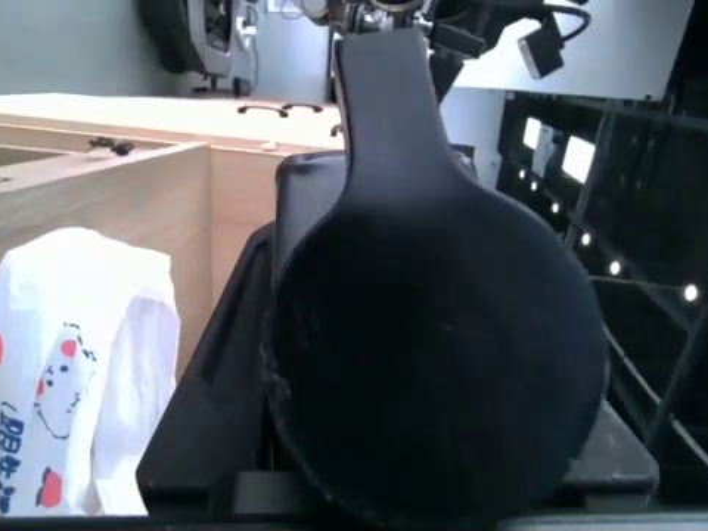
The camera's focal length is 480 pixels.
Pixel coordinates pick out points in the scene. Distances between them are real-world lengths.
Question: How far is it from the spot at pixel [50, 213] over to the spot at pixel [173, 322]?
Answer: 0.174 m

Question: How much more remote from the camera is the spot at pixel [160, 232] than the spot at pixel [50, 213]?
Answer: 0.211 m

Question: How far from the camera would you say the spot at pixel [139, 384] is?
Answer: 0.511 m

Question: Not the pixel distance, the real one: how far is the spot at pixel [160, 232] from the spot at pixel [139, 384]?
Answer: 0.198 m

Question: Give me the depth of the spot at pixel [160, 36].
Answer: 1.634 m

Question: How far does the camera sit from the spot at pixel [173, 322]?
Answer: 0.518 m

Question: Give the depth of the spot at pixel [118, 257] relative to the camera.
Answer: 0.392 m

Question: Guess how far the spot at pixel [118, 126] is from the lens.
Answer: 0.775 m

